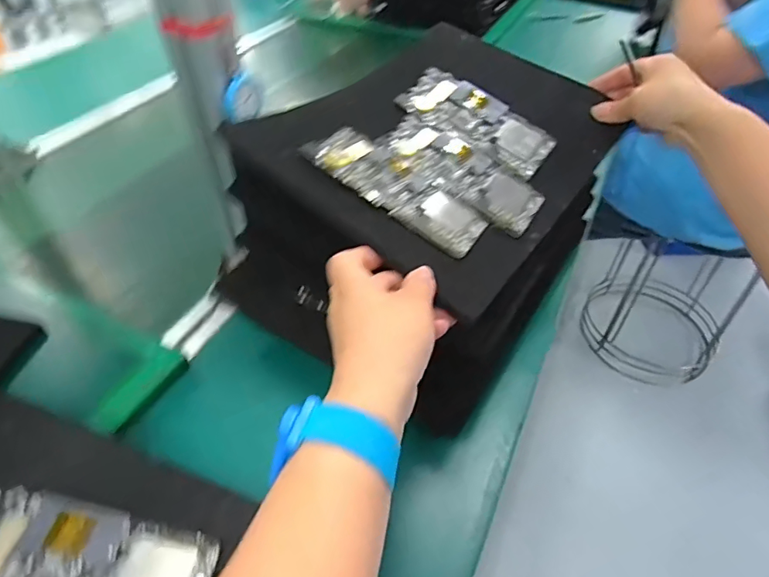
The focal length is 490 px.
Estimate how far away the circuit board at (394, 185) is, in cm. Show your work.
Endpoints: (314, 141), (471, 248)
Real span: about 16.1 cm
Span in pixels = sqrt((471 - 314)^2 + (248 - 141)^2) = 190 px
Depth = focal length * real span / span in pixels = 490 * 16.1 / 190 = 41.5 cm
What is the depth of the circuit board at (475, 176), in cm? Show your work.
Endpoints: (399, 124), (531, 222)
Real span: about 15.5 cm
Span in pixels = sqrt((531 - 399)^2 + (222 - 124)^2) = 164 px
Depth = focal length * real span / span in pixels = 490 * 15.5 / 164 = 46.3 cm
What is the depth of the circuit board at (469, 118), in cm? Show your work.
Endpoints: (415, 84), (546, 158)
Real span: about 15.5 cm
Span in pixels = sqrt((546 - 415)^2 + (158 - 84)^2) = 150 px
Depth = focal length * real span / span in pixels = 490 * 15.5 / 150 = 50.6 cm
